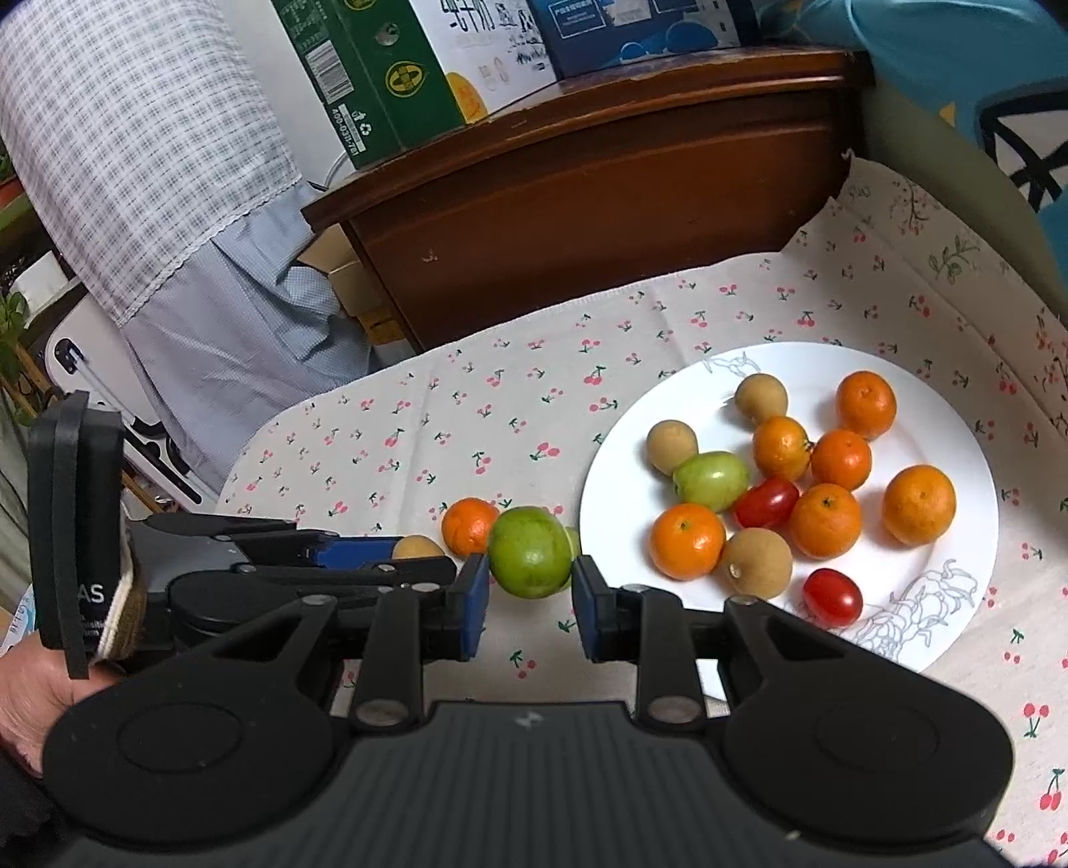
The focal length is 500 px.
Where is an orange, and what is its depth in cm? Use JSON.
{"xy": [687, 537], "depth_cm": 19.2}
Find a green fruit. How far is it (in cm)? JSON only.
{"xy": [713, 480], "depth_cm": 20.8}
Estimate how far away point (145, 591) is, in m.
0.120
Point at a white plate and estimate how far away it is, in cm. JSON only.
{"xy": [921, 595], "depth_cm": 14.6}
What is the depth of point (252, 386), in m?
0.624
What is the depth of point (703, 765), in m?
0.045
